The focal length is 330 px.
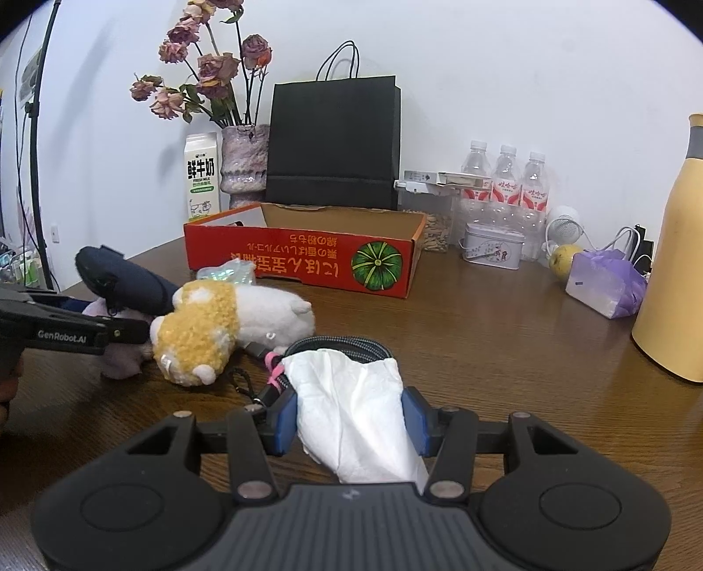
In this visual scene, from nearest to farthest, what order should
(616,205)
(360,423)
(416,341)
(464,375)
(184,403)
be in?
(360,423)
(184,403)
(464,375)
(416,341)
(616,205)

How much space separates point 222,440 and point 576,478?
3.67 inches

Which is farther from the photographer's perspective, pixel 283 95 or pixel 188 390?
pixel 283 95

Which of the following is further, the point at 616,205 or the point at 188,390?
the point at 616,205

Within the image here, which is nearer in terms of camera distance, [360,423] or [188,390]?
[360,423]

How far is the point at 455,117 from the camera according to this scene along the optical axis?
1.821 feet

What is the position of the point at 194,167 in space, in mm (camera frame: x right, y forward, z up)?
(-330, 573, 313)

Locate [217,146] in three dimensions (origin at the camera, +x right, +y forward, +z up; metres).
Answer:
(-0.314, 0.637, 0.395)

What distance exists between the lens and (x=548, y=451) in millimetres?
72

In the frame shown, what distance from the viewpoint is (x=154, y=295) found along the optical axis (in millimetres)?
222

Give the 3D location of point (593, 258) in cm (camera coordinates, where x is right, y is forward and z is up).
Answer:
(35.2, 37.7, 8.6)

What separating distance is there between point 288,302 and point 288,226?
15.92 inches

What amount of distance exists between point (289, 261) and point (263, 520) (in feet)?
1.22

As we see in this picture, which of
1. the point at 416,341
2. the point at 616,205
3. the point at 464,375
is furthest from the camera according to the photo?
the point at 616,205

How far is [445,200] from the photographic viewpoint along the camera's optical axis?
536 millimetres

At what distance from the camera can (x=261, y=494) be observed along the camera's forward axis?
5.4cm

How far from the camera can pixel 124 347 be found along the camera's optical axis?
0.675 ft

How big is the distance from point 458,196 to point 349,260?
11.67 inches

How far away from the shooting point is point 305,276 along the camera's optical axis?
401 mm

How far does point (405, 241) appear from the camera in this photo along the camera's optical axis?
348 millimetres

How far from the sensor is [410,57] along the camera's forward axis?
20.33 inches

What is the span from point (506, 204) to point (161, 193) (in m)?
0.92

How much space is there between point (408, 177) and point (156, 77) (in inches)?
25.08
